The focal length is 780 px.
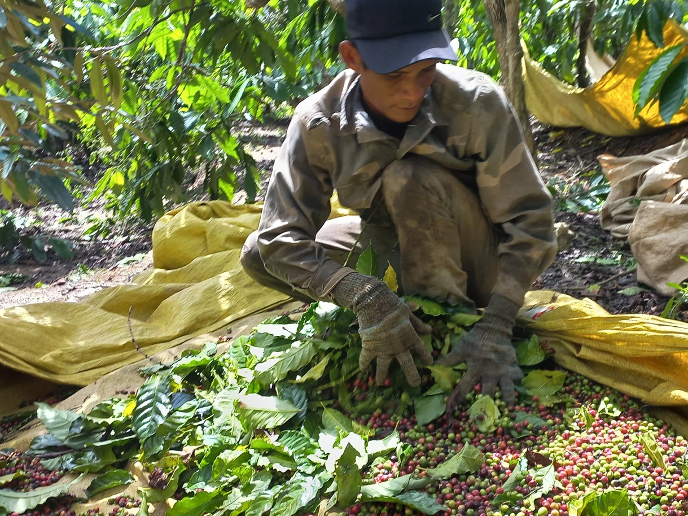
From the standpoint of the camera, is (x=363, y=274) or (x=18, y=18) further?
(x=18, y=18)

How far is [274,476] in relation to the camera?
1.83m

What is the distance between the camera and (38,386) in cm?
257

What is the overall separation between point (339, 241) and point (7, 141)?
1454 millimetres

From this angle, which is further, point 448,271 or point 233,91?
point 233,91

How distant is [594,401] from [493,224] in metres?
0.56

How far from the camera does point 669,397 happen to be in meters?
1.78

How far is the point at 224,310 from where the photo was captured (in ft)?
8.94

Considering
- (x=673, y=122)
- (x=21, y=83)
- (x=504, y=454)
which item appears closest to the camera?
(x=504, y=454)

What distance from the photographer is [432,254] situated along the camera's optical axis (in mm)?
2094

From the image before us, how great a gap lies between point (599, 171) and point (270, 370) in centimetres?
268

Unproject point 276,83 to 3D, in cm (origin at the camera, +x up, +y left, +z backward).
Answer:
(92, 35, -414)

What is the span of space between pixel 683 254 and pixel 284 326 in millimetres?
1363

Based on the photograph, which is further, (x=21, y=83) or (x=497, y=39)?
(x=497, y=39)

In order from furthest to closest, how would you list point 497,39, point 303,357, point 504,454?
point 497,39, point 303,357, point 504,454

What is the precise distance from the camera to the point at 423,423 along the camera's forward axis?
1.89 metres

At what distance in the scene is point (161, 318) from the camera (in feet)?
9.18

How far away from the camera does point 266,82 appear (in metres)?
4.16

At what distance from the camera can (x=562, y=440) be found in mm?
1778

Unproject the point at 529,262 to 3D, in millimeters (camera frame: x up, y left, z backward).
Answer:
(-11, -482, -1981)

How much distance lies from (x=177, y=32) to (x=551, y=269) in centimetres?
227

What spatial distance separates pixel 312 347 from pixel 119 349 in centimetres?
82

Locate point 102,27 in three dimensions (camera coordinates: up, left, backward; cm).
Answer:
(162, 168, -562)
